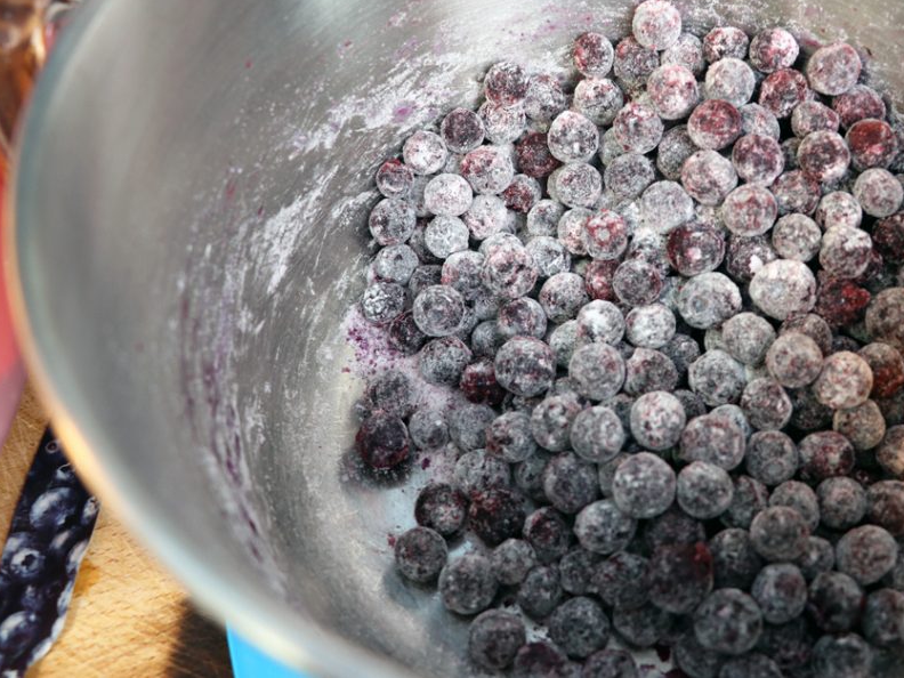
Before I pick it up, is the frozen blueberry at pixel x=728, y=622 wider than 1.1 inches? Answer yes or no. no
I'd like the distance from the camera to the frozen blueberry at pixel x=728, y=622. In inches, please. I'd say 9.7 inches.
